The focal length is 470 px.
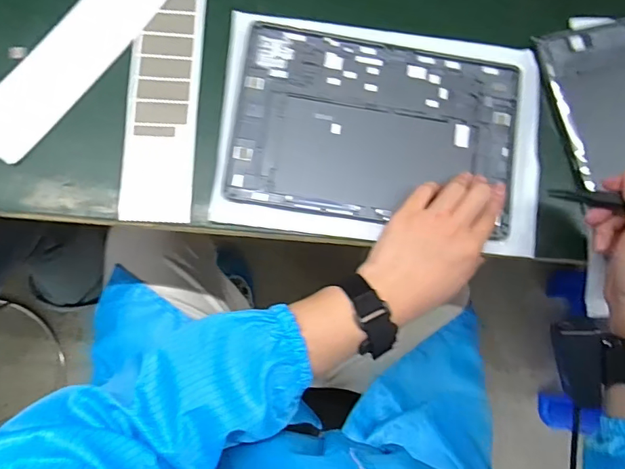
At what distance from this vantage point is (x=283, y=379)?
0.35m

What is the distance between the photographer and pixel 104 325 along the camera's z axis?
593 millimetres

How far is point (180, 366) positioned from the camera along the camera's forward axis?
12.91 inches

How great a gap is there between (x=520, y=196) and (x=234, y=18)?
309 mm

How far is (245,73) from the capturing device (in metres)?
0.43

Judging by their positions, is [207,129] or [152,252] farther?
[152,252]

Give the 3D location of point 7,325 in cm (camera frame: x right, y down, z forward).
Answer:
(-69.3, 20.8, 107.6)

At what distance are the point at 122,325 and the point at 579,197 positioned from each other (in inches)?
19.95

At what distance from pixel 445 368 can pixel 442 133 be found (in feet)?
0.91

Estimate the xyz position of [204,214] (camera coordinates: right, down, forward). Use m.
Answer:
(-0.093, -0.017, 0.411)

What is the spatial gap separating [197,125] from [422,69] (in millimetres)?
217

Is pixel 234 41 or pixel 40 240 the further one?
pixel 40 240

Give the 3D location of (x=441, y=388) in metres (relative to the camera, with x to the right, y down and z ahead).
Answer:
(0.149, 0.177, 0.535)

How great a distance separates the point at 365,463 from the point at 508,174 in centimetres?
28.3

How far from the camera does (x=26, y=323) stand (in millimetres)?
1084

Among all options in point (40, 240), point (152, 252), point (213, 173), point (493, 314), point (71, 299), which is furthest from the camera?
point (493, 314)

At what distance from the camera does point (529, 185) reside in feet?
1.42

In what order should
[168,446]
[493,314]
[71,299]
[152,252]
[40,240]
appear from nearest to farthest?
[168,446] → [152,252] → [40,240] → [71,299] → [493,314]

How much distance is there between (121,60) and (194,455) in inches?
13.40

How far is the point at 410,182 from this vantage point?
430 mm

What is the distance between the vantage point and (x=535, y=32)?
1.535 feet

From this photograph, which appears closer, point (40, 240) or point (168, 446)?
point (168, 446)

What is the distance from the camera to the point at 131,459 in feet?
0.98
